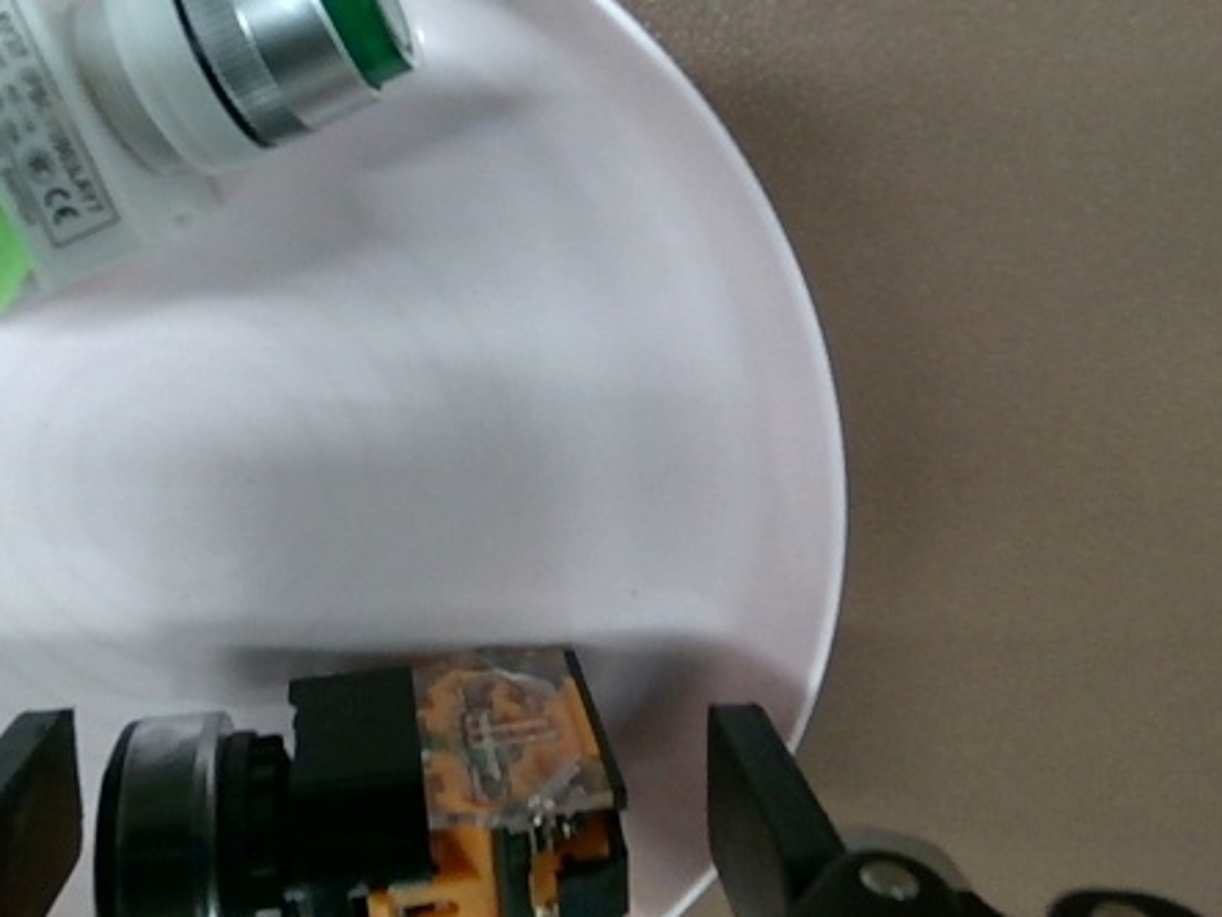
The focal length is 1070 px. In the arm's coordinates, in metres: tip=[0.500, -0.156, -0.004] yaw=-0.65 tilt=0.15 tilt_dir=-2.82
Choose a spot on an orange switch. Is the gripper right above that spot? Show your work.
Orange switch: at (414, 797)
Spot straight below the gripper: (390, 725)
Gap right in the picture: about 0.007 m
Gap up in the picture: about 0.008 m (measured in the arm's xy plane; from this camera angle, the point appears below the landing spot)
Picture right, in the arm's axes = (cos(yaw), sin(yaw)) = (cos(-0.65), sin(-0.65)) = (0.796, -0.605)
Picture up, in the arm's axes = (-sin(yaw), cos(yaw)) = (0.605, 0.796)
Move = gap right * picture right + gap up * picture up = 0.007 * (0.796, -0.605) + 0.008 * (0.605, 0.796) = (0.010, 0.002) m
Target = tip + move = (0.500, -0.156) + (0.010, 0.002) = (0.510, -0.154) m
Length of the move = sqrt(0.010^2 + 0.002^2) = 0.010 m
Lined up (within 0.02 m)? 0.010 < 0.02, so yes
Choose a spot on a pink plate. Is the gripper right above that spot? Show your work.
Pink plate: at (400, 472)
Spot straight below the gripper: (390, 725)
Gap right in the picture: about 0.002 m
Gap up in the picture: about 0.040 m
Picture right, in the arm's axes = (cos(yaw), sin(yaw)) = (cos(-0.65), sin(-0.65)) = (0.796, -0.605)
Picture up, in the arm's axes = (-sin(yaw), cos(yaw)) = (0.605, 0.796)
Move = gap right * picture right + gap up * picture up = 0.002 * (0.796, -0.605) + 0.040 * (0.605, 0.796) = (0.026, 0.031) m
Target = tip + move = (0.500, -0.156) + (0.026, 0.031) = (0.526, -0.125) m
Length of the move = sqrt(0.026^2 + 0.031^2) = 0.040 m
Lined up (within 0.02 m)? 0.040 >= 0.02, so no
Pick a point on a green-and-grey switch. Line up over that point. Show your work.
Green-and-grey switch: at (100, 114)
Spot straight below the gripper: (390, 725)
Gap right in the picture: about -0.027 m
Gap up in the picture: about 0.094 m
Picture right, in the arm's axes = (cos(yaw), sin(yaw)) = (cos(-0.65), sin(-0.65)) = (0.796, -0.605)
Picture up, in the arm's axes = (-sin(yaw), cos(yaw)) = (0.605, 0.796)
Move = gap right * picture right + gap up * picture up = -0.027 * (0.796, -0.605) + 0.094 * (0.605, 0.796) = (0.035, 0.091) m
Target = tip + move = (0.500, -0.156) + (0.035, 0.091) = (0.535, -0.065) m
Length of the move = sqrt(0.035^2 + 0.091^2) = 0.097 m
Lined up to begin with (within 0.02 m)? 0.097 >= 0.02, so no
